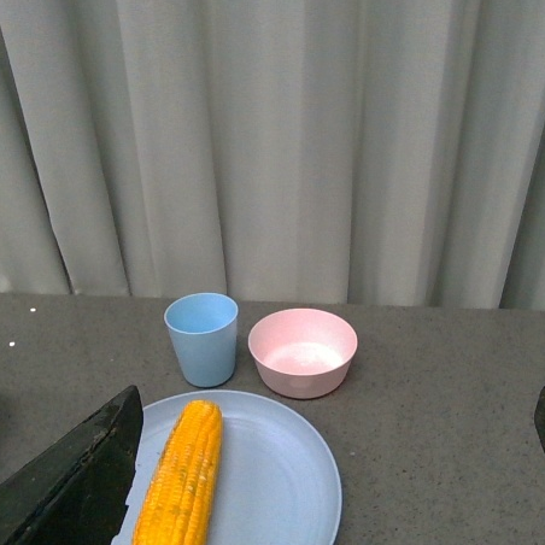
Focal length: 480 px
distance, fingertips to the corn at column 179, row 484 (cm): 30
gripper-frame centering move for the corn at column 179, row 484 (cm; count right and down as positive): [-9, 24]
